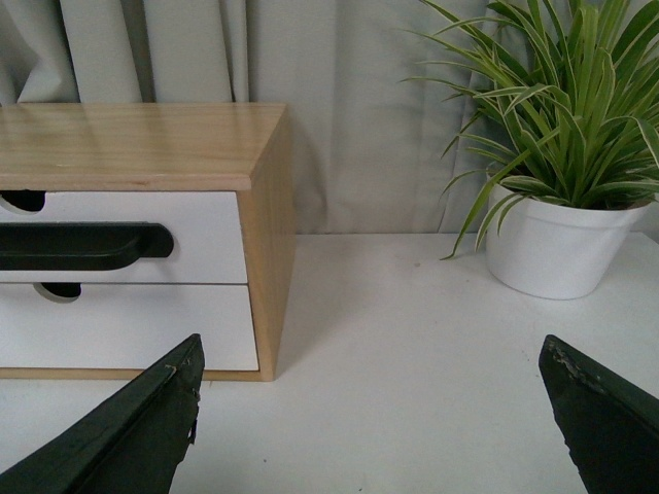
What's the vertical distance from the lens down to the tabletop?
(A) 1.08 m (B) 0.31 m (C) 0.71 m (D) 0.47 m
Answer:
(B)
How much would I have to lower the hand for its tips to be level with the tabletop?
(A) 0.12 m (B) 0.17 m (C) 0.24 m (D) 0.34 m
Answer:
(C)
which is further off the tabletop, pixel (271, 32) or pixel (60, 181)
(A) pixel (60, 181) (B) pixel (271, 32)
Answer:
(B)
